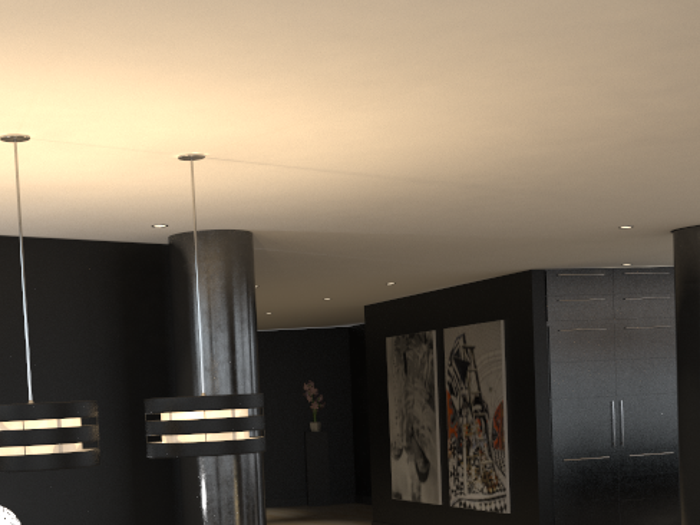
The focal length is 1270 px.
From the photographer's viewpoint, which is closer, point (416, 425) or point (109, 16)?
point (109, 16)

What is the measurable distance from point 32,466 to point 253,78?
5.40ft

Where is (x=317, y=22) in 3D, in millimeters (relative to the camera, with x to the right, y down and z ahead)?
(-102, -689, 3903)

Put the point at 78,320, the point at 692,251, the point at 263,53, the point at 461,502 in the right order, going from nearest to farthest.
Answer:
the point at 263,53
the point at 78,320
the point at 692,251
the point at 461,502

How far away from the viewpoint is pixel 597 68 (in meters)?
4.72

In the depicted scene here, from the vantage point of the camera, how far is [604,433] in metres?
12.2

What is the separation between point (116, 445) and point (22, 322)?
1045 mm

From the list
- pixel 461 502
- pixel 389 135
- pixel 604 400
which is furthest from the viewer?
pixel 461 502

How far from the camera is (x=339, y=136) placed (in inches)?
219

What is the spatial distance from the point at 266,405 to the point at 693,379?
10.8 m

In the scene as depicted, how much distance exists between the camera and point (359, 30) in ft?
13.2

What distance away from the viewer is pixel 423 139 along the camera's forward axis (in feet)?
18.9

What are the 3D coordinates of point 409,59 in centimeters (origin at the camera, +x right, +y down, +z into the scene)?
(19, -65, 440)

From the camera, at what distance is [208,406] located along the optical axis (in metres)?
5.36

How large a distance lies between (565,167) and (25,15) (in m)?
3.69

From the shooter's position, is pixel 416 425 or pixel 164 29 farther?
pixel 416 425

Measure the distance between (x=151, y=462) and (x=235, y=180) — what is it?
267cm

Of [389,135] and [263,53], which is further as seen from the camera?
[389,135]

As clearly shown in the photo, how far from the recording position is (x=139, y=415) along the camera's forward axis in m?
8.30

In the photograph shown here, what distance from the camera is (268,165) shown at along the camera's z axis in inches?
240

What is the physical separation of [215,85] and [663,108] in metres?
1.96

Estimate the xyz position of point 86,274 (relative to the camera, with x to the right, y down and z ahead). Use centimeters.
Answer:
(-169, 7, 813)

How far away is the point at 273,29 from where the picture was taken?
12.9 ft
